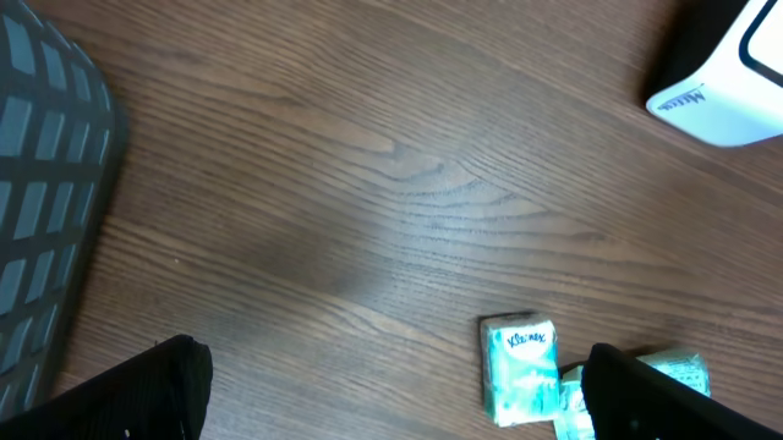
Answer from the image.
1. How should the TCP move vertically in its camera image, up or down, to point straight at the grey basket located at (61, 115)? Reply in plain English.
Go up to aim at the grey basket located at (61, 115).
2. How big is the sideways gap from the hand to the grey basket located at (61, 115), and which way? Reply in plain English.
6.0 inches left.
3. Looking down the gripper's axis, how far ahead of the tips is the grey basket located at (61, 115)? Reply in plain English.
About 4.4 inches along the axis.
4. What forward distance along the gripper's pointing direction separates the fingertips from the mint-green packet located at (518, 335)? Reply in plain English.
Looks like 5.9 inches.
5. need to line the fingers up with the mint-green packet located at (518, 335), which way, left or right? Reply in plain English.
From what I can see, right.
